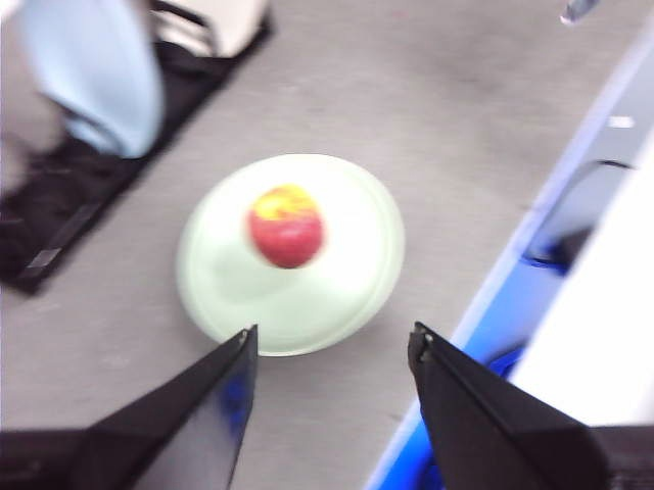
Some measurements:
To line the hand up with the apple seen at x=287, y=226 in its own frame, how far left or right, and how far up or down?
To center the apple seen at x=287, y=226 on the tool axis, the gripper moves 3.0 cm left and 2.2 cm down.
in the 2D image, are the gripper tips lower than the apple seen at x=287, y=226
Yes.
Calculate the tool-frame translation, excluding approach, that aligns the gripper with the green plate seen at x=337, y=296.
The in-plane displacement from the gripper axis to the green plate seen at x=337, y=296 amounts to 0.3 cm right and 11.9 cm down.
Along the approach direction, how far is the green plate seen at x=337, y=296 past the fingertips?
Only counting the approach direction, the green plate seen at x=337, y=296 is forward of the fingertip plane by 26.4 cm.
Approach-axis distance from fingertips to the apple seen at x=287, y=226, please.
To be level with the apple seen at x=287, y=226, the gripper must still advance 17.2 cm.
